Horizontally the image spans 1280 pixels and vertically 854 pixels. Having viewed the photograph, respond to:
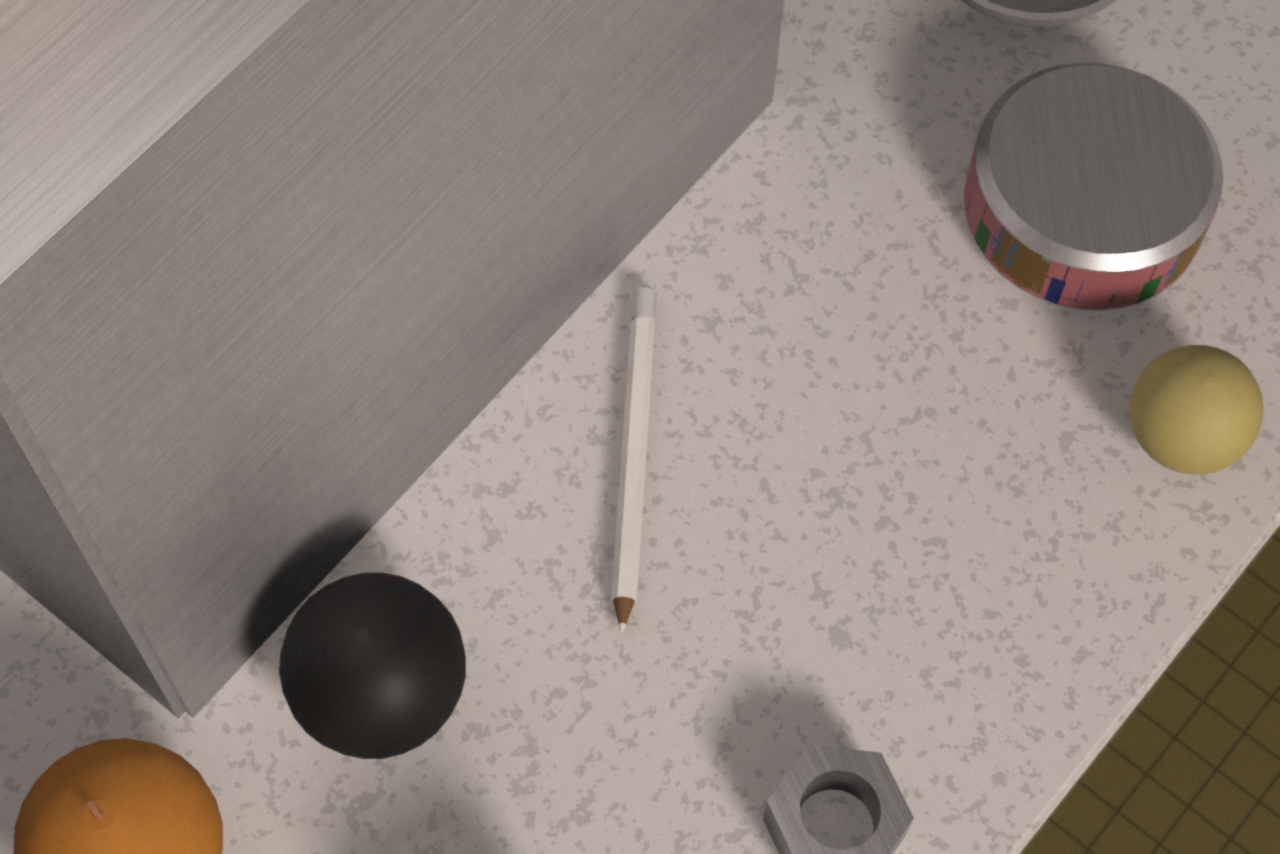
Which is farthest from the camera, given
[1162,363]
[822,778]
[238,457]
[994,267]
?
[994,267]

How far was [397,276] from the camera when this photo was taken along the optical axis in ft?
1.969

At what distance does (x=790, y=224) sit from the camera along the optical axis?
0.755 m

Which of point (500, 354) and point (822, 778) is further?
point (500, 354)

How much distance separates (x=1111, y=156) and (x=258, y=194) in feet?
1.105

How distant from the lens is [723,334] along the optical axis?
2.412ft

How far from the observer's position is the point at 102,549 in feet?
1.808

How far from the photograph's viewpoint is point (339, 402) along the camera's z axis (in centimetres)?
61.9

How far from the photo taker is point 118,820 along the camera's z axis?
0.601 metres

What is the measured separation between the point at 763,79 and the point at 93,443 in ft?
1.067

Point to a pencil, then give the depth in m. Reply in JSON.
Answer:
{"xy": [633, 454], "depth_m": 0.706}

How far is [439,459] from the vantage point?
713mm

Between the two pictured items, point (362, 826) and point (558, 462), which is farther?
point (558, 462)

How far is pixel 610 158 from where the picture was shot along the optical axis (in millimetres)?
680

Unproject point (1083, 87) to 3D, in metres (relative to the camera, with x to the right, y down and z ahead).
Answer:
(0.154, -0.118, 0.740)

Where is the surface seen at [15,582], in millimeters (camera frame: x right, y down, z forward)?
(-203, 51, 691)

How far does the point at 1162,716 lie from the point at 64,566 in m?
0.923

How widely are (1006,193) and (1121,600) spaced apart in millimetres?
142
